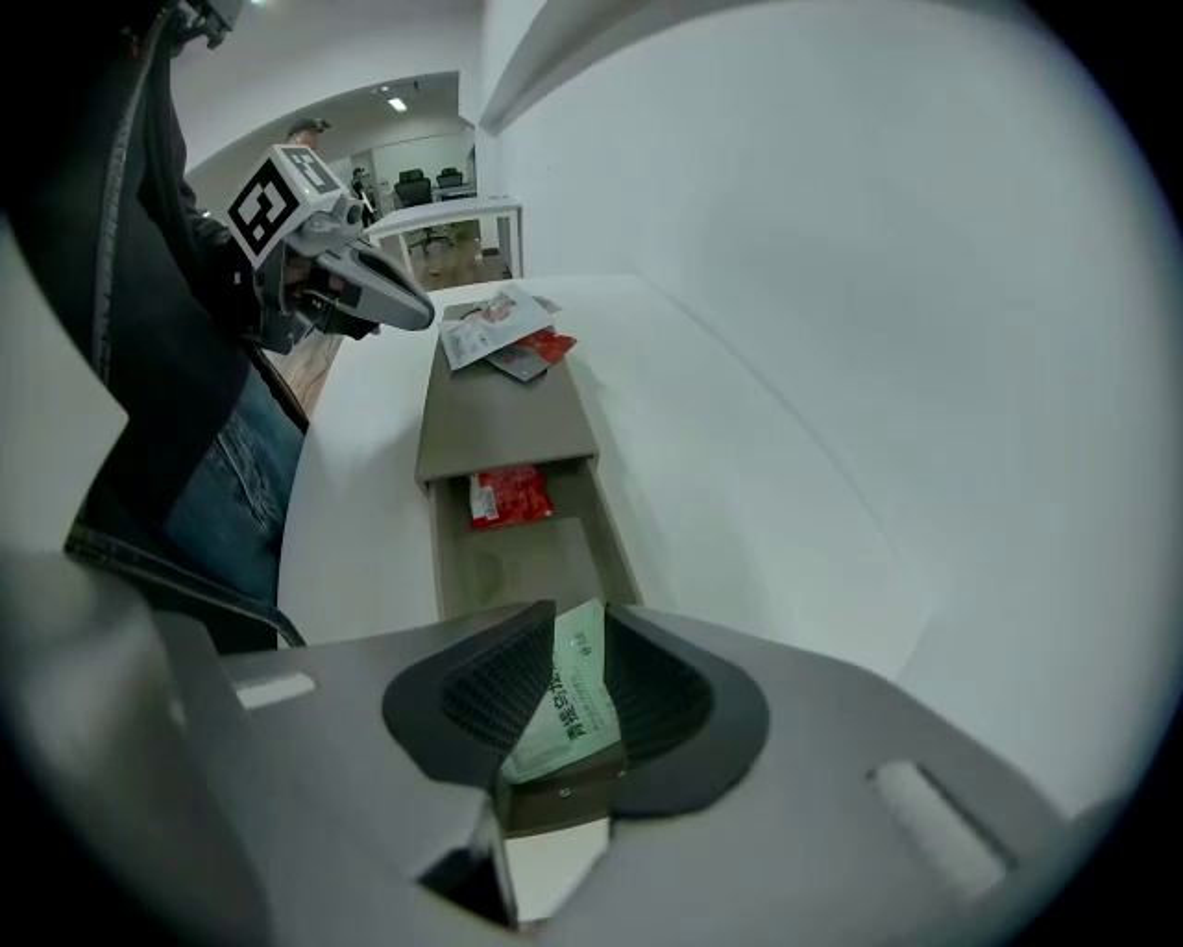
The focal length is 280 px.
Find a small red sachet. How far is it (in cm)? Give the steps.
Location: (507, 496)
Endpoints: (470, 502), (543, 490)
Apparent span = √((543 − 470)² + (502 − 490)²) = 74 px
True span ≈ 5.5 cm
Depth = focal length × true span / apparent span = 280 × 5.5 / 74 = 20.8 cm
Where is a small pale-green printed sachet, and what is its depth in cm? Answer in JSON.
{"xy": [570, 700], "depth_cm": 14.1}
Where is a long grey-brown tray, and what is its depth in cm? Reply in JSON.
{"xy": [503, 431], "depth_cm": 17.9}
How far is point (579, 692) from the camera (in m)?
0.144
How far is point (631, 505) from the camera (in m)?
0.231
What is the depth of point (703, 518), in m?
0.229
